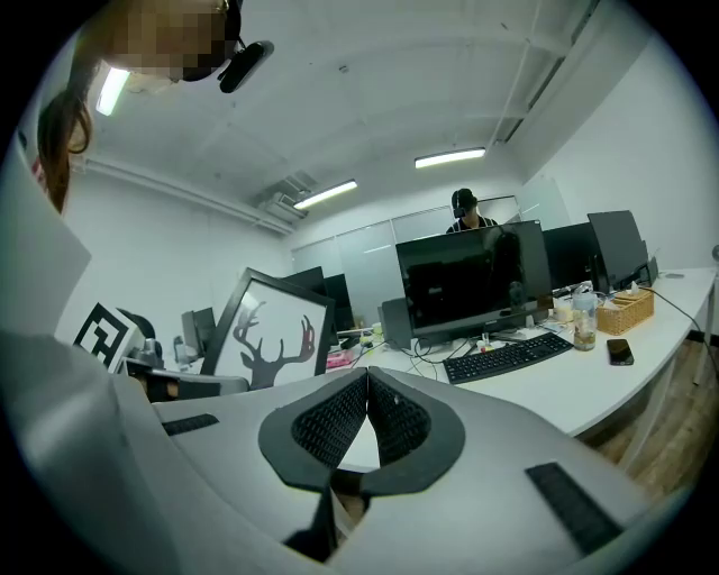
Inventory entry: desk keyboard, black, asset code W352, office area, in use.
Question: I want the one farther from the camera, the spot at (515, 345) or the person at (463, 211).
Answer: person at (463, 211)

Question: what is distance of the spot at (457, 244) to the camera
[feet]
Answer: 1.9

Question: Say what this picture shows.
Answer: It shows a gripper in front of a cluttered white office desk with computer monitors, a keyboard and a framed deer silhouette.

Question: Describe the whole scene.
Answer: This is a wide, fisheye view of a white-walled office with long ceiling lights and white desks holding black monitors, a keyboard, a phone, a bottle and a woven basket. A framed picture of a deer's head with antlers leans on the left, near a block with a black and white marker on it. One person is partly visible at the upper left, and another wearing dark headgear is behind the monitors.

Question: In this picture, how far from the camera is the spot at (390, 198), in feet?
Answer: 10.2

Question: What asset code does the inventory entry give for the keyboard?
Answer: The asset code is W352.

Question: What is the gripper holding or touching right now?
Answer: The gripper doesn't appear to be holding anything.

